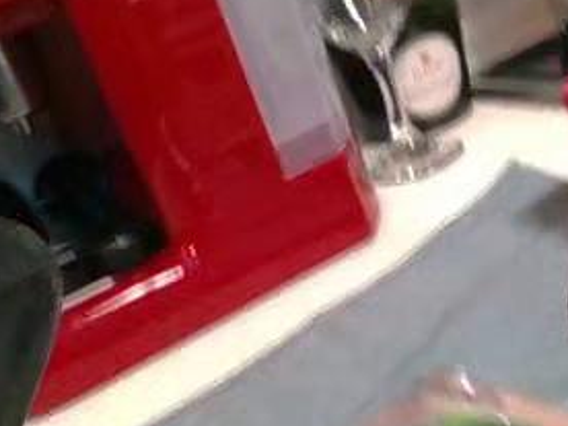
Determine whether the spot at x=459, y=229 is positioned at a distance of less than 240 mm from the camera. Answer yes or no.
no

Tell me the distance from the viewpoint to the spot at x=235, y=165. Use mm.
420 mm from the camera.

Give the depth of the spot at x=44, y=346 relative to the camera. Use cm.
Depth: 9.8 cm.

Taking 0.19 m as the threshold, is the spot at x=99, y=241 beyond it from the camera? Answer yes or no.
yes

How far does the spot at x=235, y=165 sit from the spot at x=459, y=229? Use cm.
About 11.8 cm, straight-line.

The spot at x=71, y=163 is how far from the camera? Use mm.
507 mm, roughly.

